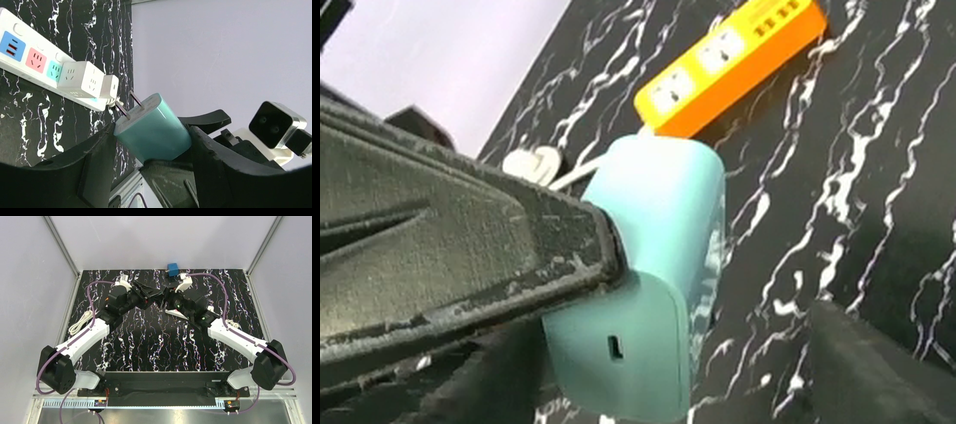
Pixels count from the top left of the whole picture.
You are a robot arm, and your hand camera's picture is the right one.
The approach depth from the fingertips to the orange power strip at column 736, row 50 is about 0.357 m.
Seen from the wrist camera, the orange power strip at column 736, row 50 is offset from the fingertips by 0.045 m right.
